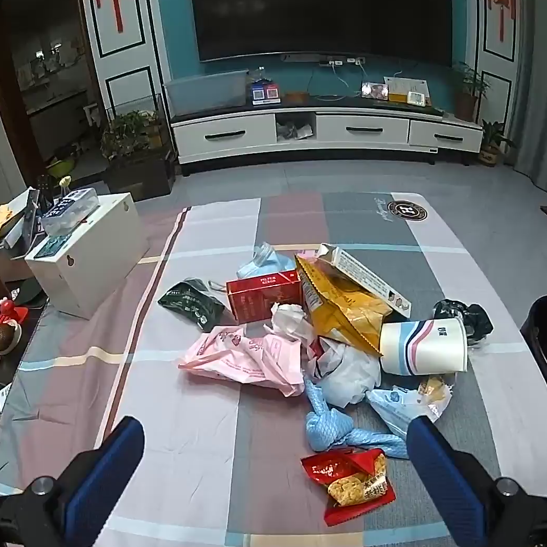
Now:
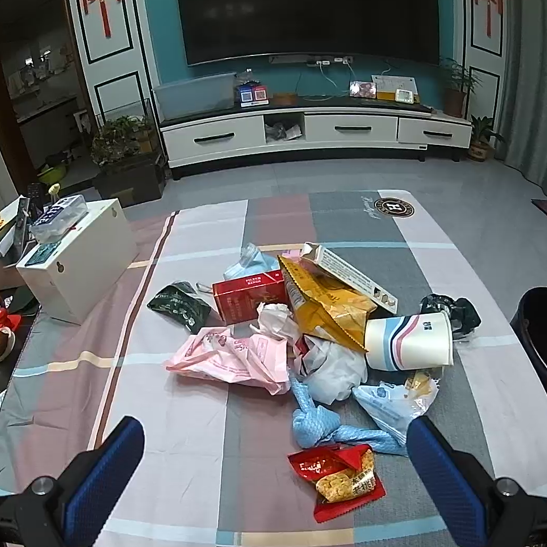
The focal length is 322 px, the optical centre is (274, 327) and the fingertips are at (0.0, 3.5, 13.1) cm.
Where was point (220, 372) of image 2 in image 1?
[233, 372]
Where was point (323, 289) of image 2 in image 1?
[339, 291]
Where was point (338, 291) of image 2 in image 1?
[354, 294]
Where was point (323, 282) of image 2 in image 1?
[339, 284]
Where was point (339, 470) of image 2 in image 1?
[351, 473]
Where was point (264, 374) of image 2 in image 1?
[278, 375]
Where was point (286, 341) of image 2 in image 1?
[300, 342]
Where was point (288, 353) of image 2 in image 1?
[302, 355]
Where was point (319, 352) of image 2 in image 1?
[334, 355]
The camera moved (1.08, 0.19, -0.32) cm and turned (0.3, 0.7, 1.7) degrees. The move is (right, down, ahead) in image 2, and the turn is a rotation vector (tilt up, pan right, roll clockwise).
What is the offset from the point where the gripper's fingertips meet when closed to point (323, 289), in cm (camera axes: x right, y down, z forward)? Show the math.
Match in image 1: (339, 291)
Lens distortion: small
Without the rotation = (339, 291) rotated by (-0.3, -0.7, -1.7) degrees = (334, 291)
Parallax in x = 334 - 323 = 11 px
Pixels from centre = 334 - 274 = 60 px
Depth = (focal length * move right - pixels from centre * move ahead) / parallax = (322 * 1.08 - 60 * (-0.32)) / 11 = (347.76 - (-19.2)) / 11 = 366.96 / 11 = 33.4 cm
Right of the camera = (x - centre x) * depth / focal length = (323 - 274) * 33.4 / 322 = 5.1 cm
Down from the camera = (y - centre y) * depth / focal length = (289 - 327) * 33.4 / 322 = -3.9 cm
Offset = (right, down, depth) - fingertips = (5.1, -3.9, 33.4) - (0.0, 3.5, 13.1) = (5.1, -7.4, 20.3) cm
Would the fingertips close on that exact spot? no
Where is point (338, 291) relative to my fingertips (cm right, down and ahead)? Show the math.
Match in image 1: (354, 294)
Lens distortion: small
Without the rotation = (354, 294) rotated by (-0.3, -0.7, -1.7) degrees = (349, 294)
Parallax in x = 349 - 338 = 11 px
Pixels from centre = 349 - 274 = 75 px
Depth = (focal length * move right - pixels from centre * move ahead) / parallax = (322 * 1.08 - 75 * (-0.32)) / 11 = (347.76 - (-24)) / 11 = 371.76 / 11 = 33.8 cm
Right of the camera = (x - centre x) * depth / focal length = (338 - 274) * 33.8 / 322 = 6.7 cm
Down from the camera = (y - centre y) * depth / focal length = (291 - 327) * 33.8 / 322 = -3.8 cm
Offset = (right, down, depth) - fingertips = (6.7, -3.8, 33.8) - (0.0, 3.5, 13.1) = (6.7, -7.3, 20.7) cm
Would the fingertips close on that exact spot? no
